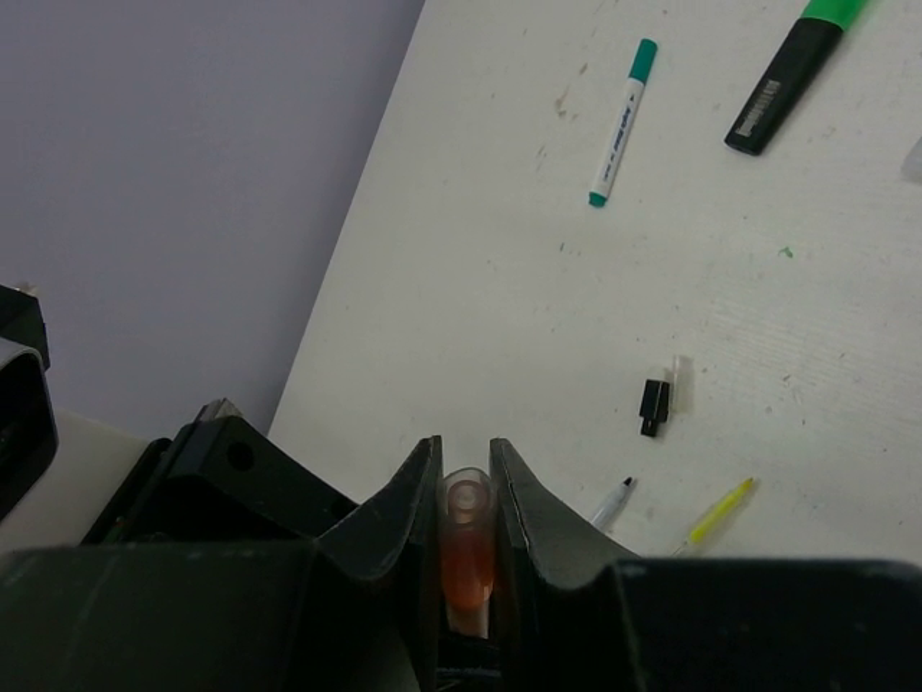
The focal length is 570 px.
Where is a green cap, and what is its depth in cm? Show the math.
Position in the image: (644, 56)
Edge pixels: (637, 79), (650, 41)
Size in pixels = sqrt((650 - 637)^2 + (79 - 41)^2) = 40 px
Real size ≈ 2.8 cm
Depth = focal length * real size / size in pixels = 570 * 2.8 / 40 = 39.9 cm
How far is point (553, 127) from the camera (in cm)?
46.0
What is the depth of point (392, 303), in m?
0.574
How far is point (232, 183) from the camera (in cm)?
64.2
